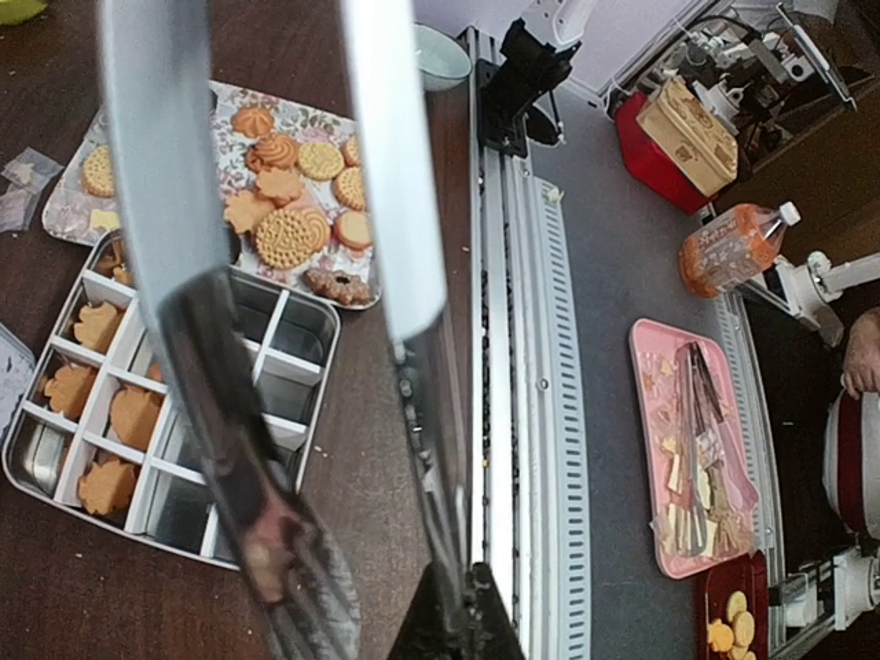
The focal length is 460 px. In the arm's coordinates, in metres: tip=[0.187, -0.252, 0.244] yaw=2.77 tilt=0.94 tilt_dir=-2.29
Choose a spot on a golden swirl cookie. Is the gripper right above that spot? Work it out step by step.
Golden swirl cookie: at (255, 123)
Going straight down, the gripper lands at: (307, 552)
Offset right in the picture ≈ -0.113 m
Offset up in the picture ≈ 0.366 m
Picture right, in the arm's axes = (cos(yaw), sin(yaw)) = (cos(2.77), sin(2.77)) = (-0.932, 0.363)
Picture up, in the arm's axes = (-sin(yaw), cos(yaw)) = (-0.363, -0.932)
Move = offset right × picture right + offset up × picture up = -0.113 × (-0.932, 0.363) + 0.366 × (-0.363, -0.932) = (-0.028, -0.382) m
New position = tip + move = (0.187, -0.252) + (-0.028, -0.382) = (0.159, -0.634) m
Distance to move = √((-0.028)² + (-0.382)²) = 0.383 m
Lined up (within 0.02 m)? 0.383 ≥ 0.02, so no
